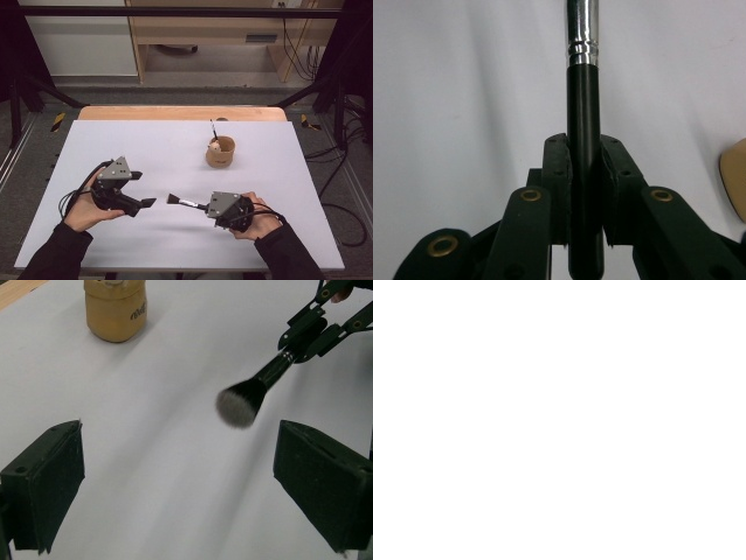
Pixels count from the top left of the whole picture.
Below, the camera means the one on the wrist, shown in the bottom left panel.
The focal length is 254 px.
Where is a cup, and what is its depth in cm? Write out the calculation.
Position in the image: (115, 307)
Endpoints: (86, 311), (146, 311)
Span in the image = 146 - 86 = 60 px
Real span ≈ 7.5 cm
Depth = focal length * real span / span in the image = 254 * 7.5 / 60 = 31.8 cm
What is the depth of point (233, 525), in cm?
21.1
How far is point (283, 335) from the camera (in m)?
0.200
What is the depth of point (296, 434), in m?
0.084
